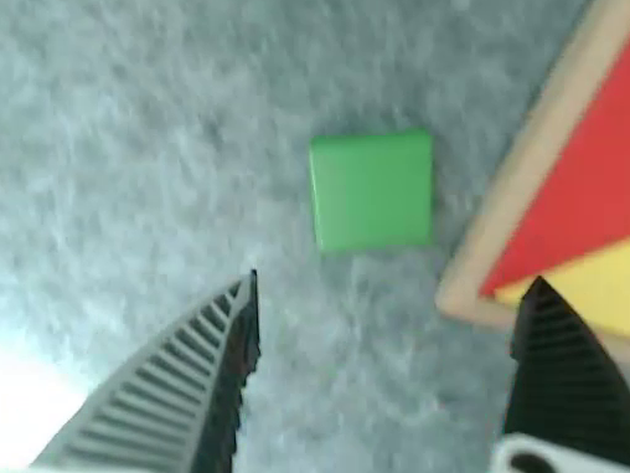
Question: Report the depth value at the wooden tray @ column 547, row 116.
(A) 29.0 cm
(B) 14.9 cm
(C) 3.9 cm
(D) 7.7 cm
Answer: B

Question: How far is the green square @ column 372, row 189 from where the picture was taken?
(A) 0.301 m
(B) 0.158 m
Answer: B

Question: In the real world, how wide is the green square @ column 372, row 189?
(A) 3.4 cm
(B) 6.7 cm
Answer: A

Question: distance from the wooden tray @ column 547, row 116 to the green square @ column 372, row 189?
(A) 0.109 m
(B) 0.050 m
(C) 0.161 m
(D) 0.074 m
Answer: B

